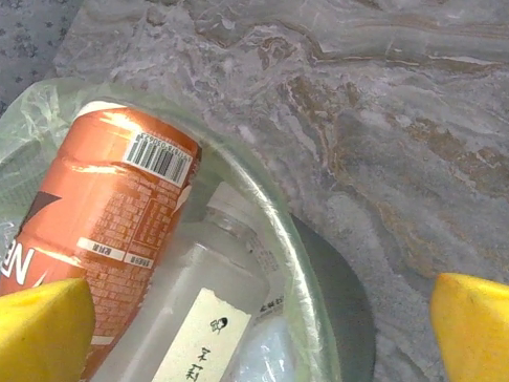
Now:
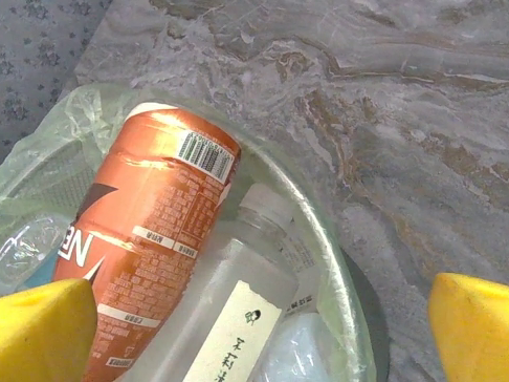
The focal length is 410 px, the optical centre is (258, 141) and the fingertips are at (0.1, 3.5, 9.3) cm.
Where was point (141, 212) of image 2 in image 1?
[87, 223]
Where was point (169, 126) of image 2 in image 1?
[117, 127]
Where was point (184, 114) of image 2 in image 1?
[134, 114]
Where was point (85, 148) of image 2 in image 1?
[44, 148]
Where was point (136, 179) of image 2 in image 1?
[82, 187]
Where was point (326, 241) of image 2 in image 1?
[289, 247]
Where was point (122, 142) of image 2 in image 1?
[67, 146]
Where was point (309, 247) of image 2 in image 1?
[273, 252]
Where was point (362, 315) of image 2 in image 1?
[329, 324]
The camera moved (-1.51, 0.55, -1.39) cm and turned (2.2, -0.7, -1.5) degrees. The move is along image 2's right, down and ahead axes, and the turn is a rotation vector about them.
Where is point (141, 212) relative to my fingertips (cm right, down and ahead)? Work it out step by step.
Same point in image 1: (87, 223)
Lens distortion: small
Without the rotation = (87, 223) rotated by (-2.2, 0.7, 1.5) degrees = (89, 235)
Parallax in x = 89 − 141 = -52 px
Pixels from centre = 89 − 258 = -169 px
Depth = (focal length × move right − pixels from centre × move ahead) ÷ parallax = (410 × (-1.51) − (-169) × (-1.39)) ÷ (-52) = (-619.1 − 234.91) ÷ (-52) = -854.01 ÷ (-52) = 16.4 cm
Right of the camera = (x − centre x) × depth ÷ focal length = (141 − 258) × 16.4 ÷ 410 = -4.7 cm
Down from the camera = (y − centre y) × depth ÷ focal length = (212 − 141) × 16.4 ÷ 410 = 2.8 cm
Offset = (right, down, depth) − fingertips = (-4.7, 2.8, 16.4) − (0.1, 3.5, 9.3) = (-4.8, -0.7, 7.1) cm
Would closing now pinch that exact spot? no
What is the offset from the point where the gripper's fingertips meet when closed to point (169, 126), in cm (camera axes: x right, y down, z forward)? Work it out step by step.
Same point in image 1: (117, 127)
Lens distortion: small
Without the rotation = (117, 127) rotated by (-2.2, 0.7, 1.5) degrees = (123, 139)
Parallax in x = 123 − 169 = -46 px
Pixels from centre = 123 − 258 = -135 px
Depth = (focal length × move right − pixels from centre × move ahead) ÷ parallax = (410 × (-1.51) − (-135) × (-1.39)) ÷ (-46) = (-619.1 − 187.65) ÷ (-46) = -806.75 ÷ (-46) = 17.5 cm
Right of the camera = (x − centre x) × depth ÷ focal length = (169 − 258) × 17.5 ÷ 410 = -3.8 cm
Down from the camera = (y − centre y) × depth ÷ focal length = (126 − 141) × 17.5 ÷ 410 = -0.6 cm
Offset = (right, down, depth) − fingertips = (-3.8, -0.6, 17.5) − (0.1, 3.5, 9.3) = (-3.9, -4.1, 8.2) cm
Would closing now pinch that exact spot? no
